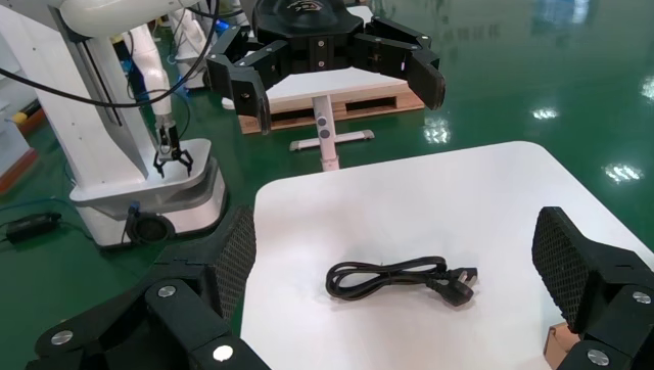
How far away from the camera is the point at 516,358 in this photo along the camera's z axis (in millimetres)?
496

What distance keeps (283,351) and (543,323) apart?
32.4cm

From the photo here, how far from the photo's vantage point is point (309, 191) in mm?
841

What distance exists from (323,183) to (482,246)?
1.087 ft

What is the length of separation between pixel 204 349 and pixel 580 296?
0.093m

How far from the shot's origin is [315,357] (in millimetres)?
531

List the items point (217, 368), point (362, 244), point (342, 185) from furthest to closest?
1. point (342, 185)
2. point (362, 244)
3. point (217, 368)

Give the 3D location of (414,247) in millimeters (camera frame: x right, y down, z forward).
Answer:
(136, 98, 680)

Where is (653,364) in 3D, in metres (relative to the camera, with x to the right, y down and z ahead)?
(0.072, 0.040, 0.090)

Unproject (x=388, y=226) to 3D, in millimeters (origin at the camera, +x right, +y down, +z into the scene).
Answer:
(103, 68, 729)

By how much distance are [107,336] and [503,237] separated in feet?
2.190

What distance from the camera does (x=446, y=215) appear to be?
739 mm

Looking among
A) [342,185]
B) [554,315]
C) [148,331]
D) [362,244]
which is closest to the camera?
[148,331]

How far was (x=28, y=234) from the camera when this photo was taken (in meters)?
2.158

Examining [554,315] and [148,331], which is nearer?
[148,331]

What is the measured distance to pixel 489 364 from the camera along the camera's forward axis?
0.494m

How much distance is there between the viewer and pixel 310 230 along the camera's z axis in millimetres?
743

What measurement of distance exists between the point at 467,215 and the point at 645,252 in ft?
0.863

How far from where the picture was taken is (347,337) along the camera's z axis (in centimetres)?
54.9

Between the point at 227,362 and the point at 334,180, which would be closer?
the point at 227,362

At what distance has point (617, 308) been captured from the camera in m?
0.089
